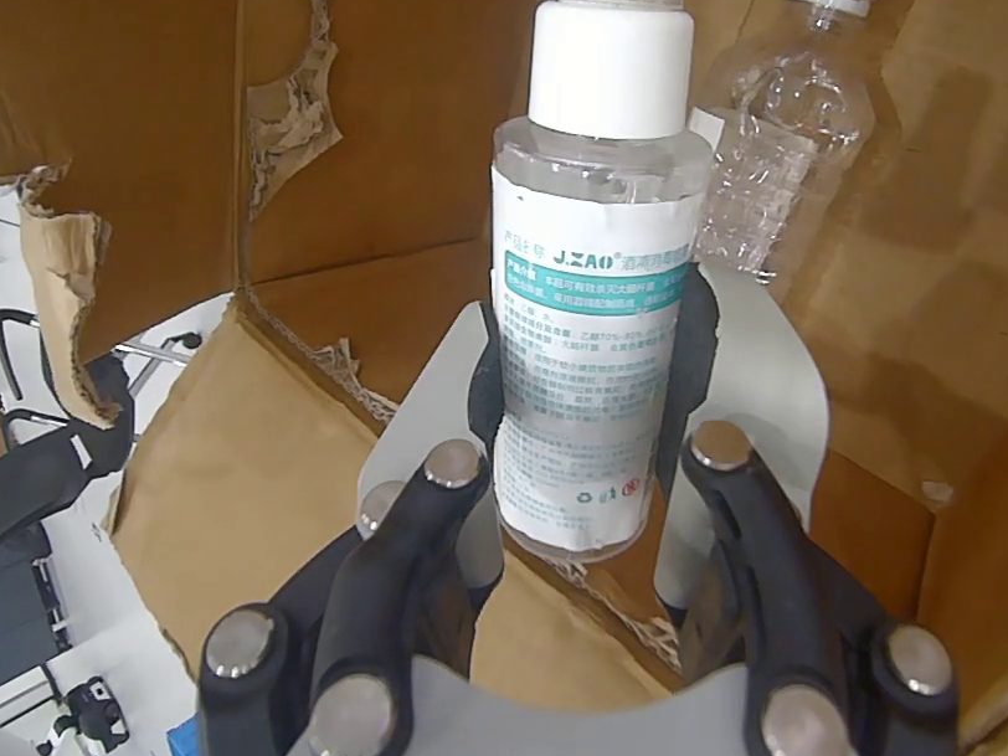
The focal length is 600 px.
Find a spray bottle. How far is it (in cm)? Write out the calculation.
Location: (597, 209)
Edges: (492, 151), (708, 187)
Span in the image = sqrt((708 - 492)^2 + (187 - 151)^2) = 219 px
Actual span: about 3.7 cm
Depth = focal length * actual span / span in the image = 600 * 3.7 / 219 = 10.1 cm
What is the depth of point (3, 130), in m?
0.164
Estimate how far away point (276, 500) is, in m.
0.226
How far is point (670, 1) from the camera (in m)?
0.089
